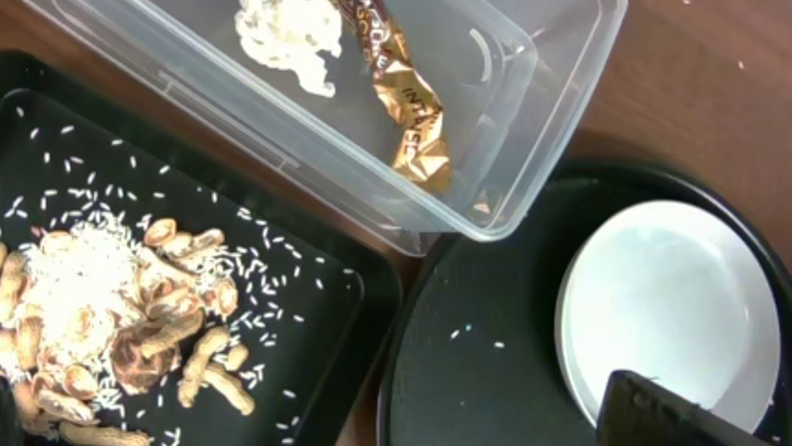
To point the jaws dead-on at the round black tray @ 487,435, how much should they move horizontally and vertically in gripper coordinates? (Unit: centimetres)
Right 11.5 cm, then down 24.6 cm
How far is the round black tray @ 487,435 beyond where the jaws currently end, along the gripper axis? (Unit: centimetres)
21.5 cm
